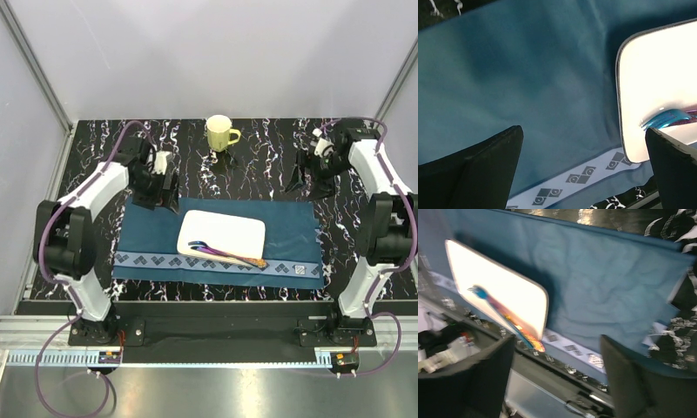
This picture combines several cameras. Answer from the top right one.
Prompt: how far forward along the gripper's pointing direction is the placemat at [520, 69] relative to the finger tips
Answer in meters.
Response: approximately 0.065 meters

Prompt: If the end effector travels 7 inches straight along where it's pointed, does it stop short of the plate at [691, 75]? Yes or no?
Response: no

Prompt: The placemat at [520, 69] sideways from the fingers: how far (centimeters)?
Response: left by 5.7 centimeters

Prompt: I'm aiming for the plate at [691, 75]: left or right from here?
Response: right

